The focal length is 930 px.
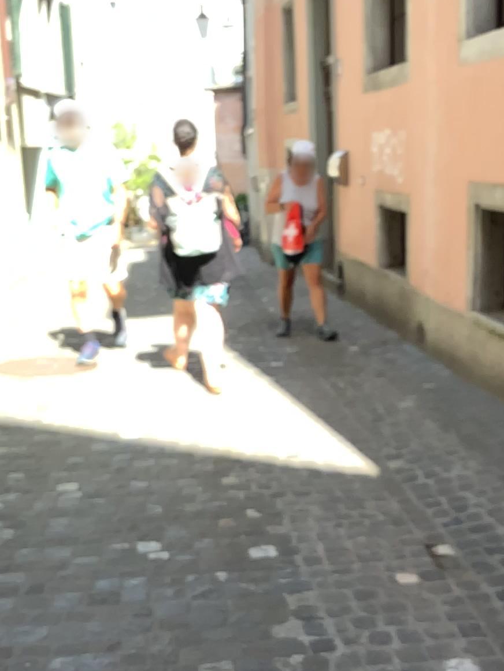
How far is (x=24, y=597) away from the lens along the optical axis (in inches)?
119

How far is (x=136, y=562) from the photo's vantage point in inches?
129

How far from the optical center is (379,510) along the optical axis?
3750 millimetres

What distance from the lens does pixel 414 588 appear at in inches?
121

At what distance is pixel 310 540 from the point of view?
137 inches

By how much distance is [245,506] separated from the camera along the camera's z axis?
383 centimetres
